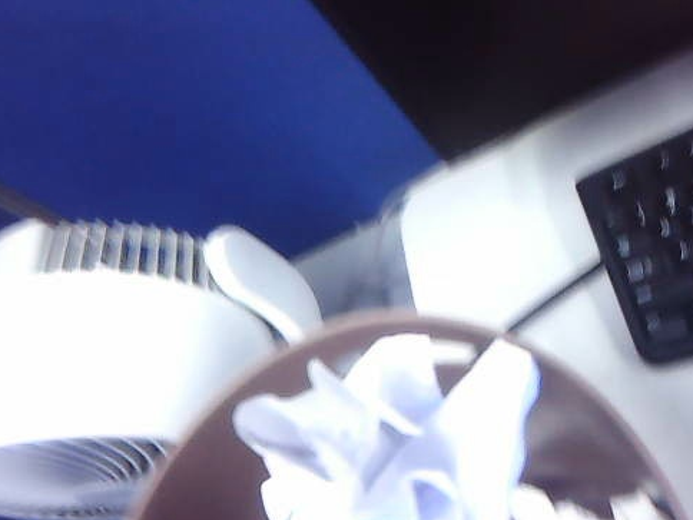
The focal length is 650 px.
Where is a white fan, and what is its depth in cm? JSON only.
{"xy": [98, 333], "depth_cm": 36.4}
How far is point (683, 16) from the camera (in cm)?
30.9
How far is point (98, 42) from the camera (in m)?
0.431
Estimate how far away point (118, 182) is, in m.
0.552
